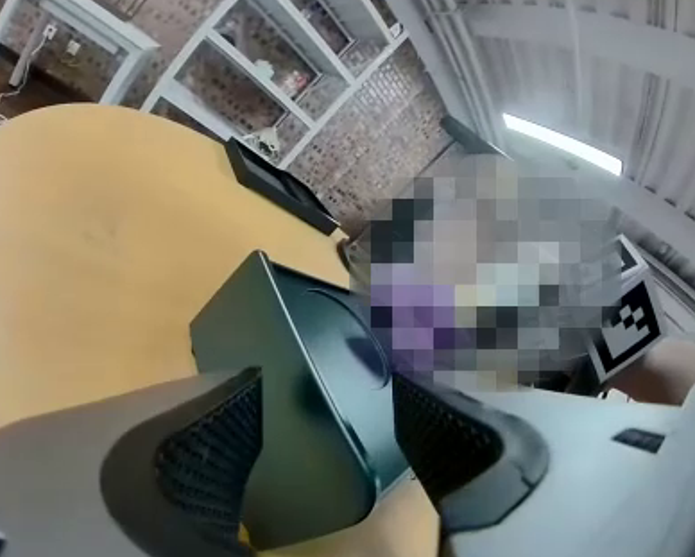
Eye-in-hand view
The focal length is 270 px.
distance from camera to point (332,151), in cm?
Approximately 248.8 centimeters.
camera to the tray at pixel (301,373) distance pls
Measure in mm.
Roughly 114 millimeters.
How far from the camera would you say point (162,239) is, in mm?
214 millimeters or so.
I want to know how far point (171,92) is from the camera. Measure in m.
That's 1.124 meters.
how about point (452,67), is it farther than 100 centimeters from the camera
yes
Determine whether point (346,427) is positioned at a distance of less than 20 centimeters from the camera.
yes
